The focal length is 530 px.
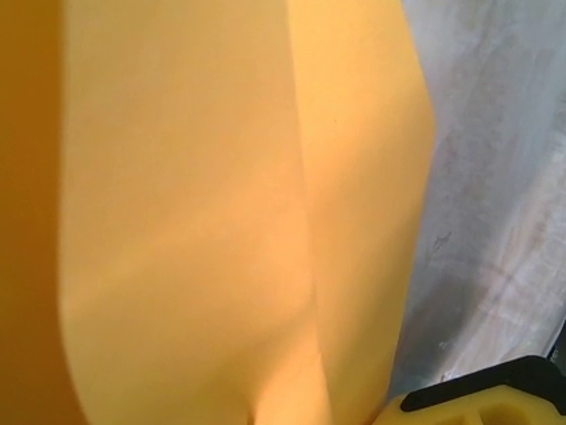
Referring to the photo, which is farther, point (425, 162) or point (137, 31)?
point (425, 162)

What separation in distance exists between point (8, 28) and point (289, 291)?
5.7 cm

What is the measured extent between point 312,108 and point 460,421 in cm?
7.9

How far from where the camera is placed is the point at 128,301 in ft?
0.20

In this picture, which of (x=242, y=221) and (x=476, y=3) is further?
(x=476, y=3)

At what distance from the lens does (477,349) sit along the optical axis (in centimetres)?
22.2

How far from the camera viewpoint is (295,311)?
9.0 centimetres

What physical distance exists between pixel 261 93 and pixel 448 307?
12.3cm

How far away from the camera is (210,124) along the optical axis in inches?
2.55

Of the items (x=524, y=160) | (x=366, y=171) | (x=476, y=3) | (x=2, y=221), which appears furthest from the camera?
(x=524, y=160)

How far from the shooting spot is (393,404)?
0.13 m

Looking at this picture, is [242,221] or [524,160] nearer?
[242,221]

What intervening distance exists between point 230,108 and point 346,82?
2.6 cm

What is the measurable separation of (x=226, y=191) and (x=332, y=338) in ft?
0.16

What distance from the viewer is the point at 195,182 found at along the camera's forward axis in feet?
0.21

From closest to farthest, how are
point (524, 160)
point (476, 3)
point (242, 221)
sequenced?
point (242, 221)
point (476, 3)
point (524, 160)

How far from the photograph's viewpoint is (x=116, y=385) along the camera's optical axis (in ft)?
0.20

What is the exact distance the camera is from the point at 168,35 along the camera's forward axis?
57 mm

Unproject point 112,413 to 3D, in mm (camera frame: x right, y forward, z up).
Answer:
(-21, 62, -25)

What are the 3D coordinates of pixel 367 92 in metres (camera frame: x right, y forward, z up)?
(0.014, 0.092, 0.020)

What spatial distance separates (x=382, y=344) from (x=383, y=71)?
0.215 ft

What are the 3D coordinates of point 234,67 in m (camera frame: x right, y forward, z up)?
(-0.006, 0.066, 0.017)

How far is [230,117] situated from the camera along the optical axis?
67 millimetres
